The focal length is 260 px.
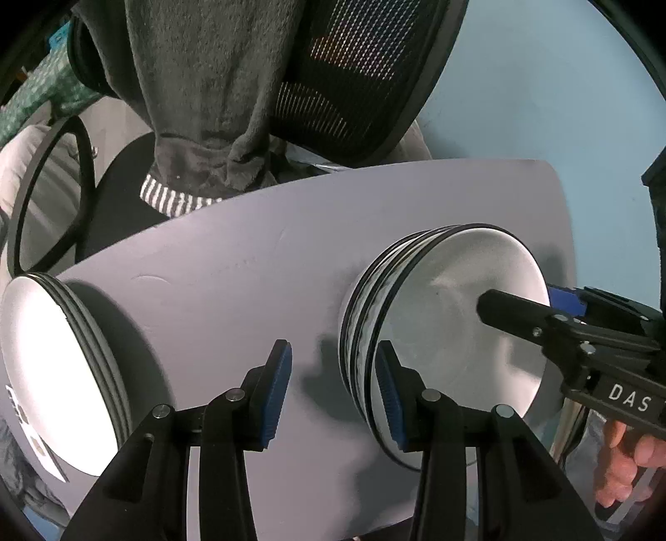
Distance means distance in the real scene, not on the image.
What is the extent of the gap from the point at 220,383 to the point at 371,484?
17.2 centimetres

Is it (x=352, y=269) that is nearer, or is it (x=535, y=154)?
(x=352, y=269)

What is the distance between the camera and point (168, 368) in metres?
0.149

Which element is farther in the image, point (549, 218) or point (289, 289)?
point (549, 218)

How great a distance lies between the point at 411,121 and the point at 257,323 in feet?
0.595

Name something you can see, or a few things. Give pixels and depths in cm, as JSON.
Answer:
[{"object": "office chair", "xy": [354, 83], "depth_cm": 17.0}, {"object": "grey table", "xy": [233, 258], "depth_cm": 15.6}, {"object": "draped grey garment", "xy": [208, 83], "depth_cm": 18.8}]

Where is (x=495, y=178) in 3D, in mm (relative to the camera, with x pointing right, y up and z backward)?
(152, 95, -192)

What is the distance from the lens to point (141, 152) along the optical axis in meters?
0.308

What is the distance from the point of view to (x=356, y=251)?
0.171 metres

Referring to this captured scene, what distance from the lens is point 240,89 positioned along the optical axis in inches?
7.75

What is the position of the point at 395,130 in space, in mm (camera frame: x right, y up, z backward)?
(48, 117, -172)

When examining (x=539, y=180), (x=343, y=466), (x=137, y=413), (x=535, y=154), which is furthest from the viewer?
(x=535, y=154)

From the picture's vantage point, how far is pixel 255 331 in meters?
0.161

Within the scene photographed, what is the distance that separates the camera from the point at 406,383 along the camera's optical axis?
3.19 inches

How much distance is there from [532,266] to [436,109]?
0.431m

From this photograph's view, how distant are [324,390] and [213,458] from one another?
0.435ft

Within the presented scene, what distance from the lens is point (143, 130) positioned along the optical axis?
0.354 meters

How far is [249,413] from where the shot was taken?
0.070m
